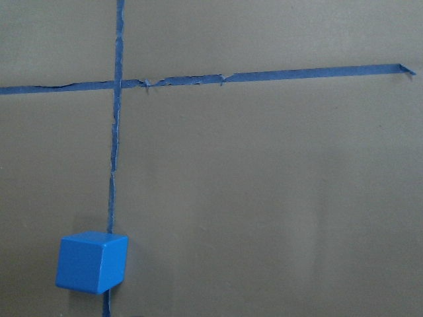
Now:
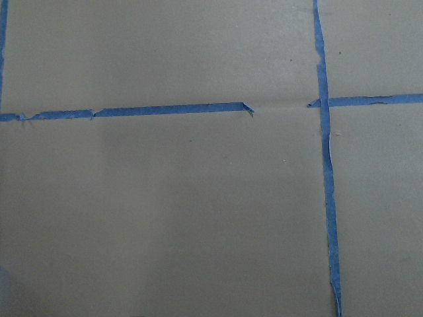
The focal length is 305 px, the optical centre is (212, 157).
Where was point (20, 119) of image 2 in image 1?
[144, 85]
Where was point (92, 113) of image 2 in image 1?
[222, 78]
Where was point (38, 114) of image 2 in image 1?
[162, 80]
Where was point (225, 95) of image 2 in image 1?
[377, 56]
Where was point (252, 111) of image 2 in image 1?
[413, 74]
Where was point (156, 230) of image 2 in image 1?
[298, 206]
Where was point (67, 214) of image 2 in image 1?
[197, 185]
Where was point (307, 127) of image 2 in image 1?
out of view
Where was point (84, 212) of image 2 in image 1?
[217, 184]
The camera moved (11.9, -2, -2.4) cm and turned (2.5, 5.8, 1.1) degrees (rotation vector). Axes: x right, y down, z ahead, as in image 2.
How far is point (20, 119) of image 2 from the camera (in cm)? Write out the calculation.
Same point in image 1: (144, 85)
Lens distortion: small
Without the rotation = (144, 85) rotated by (-2.5, -5.8, -1.1) degrees = (110, 99)
Shift in x = 110 − 20 = 90 px
Pixels from centre = 110 − 212 = -102 px
Depth = (focal length × move right − pixels from centre × move ahead) ÷ shift = (305 × 11.9 − (-102) × (-2.4)) ÷ 90 = (3629.5 − 244.8) ÷ 90 = 3384.7 ÷ 90 = 37.6 cm
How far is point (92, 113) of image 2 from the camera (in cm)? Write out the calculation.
Same point in image 1: (222, 78)
Lens distortion: small
Without the rotation = (222, 78) rotated by (-2.5, -5.8, -1.1) degrees = (190, 92)
Shift in x = 190 − 92 = 98 px
Pixels from centre = 190 − 212 = -22 px
Depth = (focal length × move right − pixels from centre × move ahead) ÷ shift = (305 × 11.9 − (-22) × (-2.4)) ÷ 98 = (3629.5 − 52.8) ÷ 98 = 3576.7 ÷ 98 = 36.5 cm
